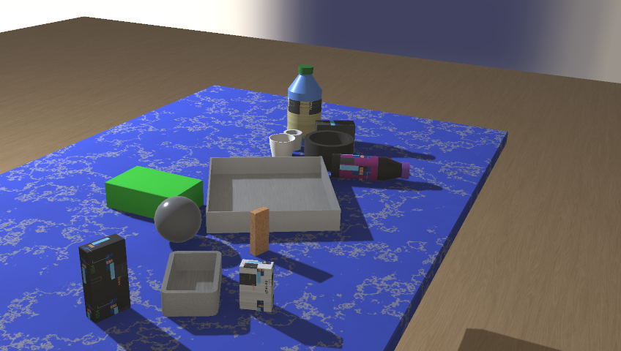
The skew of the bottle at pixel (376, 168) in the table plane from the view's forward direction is 86°.
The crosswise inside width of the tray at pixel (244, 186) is 19.4 cm.
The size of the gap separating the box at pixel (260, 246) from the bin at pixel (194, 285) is 6.4 cm.
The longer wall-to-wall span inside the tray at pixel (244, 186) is 21.9 cm.
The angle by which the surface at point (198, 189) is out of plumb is 0°.
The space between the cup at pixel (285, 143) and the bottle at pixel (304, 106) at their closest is 4.6 cm.
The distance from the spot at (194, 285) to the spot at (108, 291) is 11.3 cm.
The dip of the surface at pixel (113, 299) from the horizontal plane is 90°.
